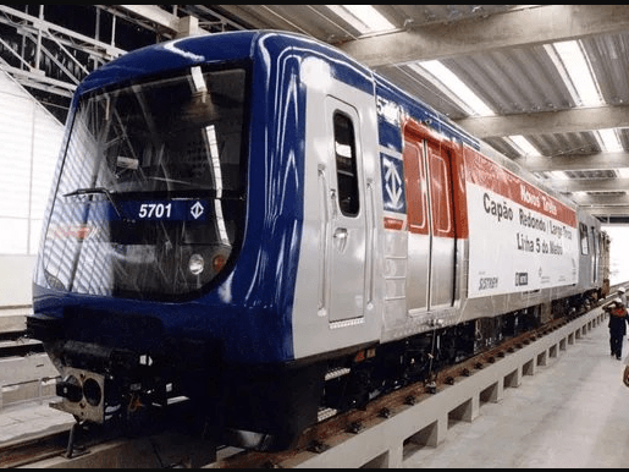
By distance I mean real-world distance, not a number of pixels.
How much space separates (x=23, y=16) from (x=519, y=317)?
11076mm

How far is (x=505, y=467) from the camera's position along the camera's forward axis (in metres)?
5.93

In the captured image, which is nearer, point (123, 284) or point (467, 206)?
point (123, 284)

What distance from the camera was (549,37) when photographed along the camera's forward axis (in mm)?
9233

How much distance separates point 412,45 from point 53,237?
290 inches

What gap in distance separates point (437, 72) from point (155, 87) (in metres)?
8.91

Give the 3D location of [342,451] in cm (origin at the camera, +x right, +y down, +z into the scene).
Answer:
(23, 172, 479)

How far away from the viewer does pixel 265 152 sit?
383cm

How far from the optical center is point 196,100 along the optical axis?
4220 millimetres

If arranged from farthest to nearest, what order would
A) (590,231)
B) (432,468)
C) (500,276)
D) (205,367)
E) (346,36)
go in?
(590,231) > (346,36) > (500,276) > (432,468) > (205,367)

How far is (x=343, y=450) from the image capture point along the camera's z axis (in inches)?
189

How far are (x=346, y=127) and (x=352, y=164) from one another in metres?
0.28

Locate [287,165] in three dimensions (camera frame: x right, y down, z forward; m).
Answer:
(-0.17, -0.45, 3.84)

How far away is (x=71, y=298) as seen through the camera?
440cm

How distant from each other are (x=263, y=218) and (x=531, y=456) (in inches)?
173

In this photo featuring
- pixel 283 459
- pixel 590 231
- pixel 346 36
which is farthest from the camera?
pixel 590 231

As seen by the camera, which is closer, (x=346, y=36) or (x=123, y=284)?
(x=123, y=284)

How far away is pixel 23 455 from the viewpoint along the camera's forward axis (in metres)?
4.18

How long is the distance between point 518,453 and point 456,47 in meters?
6.56

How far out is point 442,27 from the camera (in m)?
10.0

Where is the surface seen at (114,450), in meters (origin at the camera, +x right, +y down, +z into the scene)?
(-1.40, 1.49, 4.23)

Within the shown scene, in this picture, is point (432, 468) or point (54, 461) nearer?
point (54, 461)

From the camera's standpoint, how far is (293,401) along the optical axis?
13.1 feet
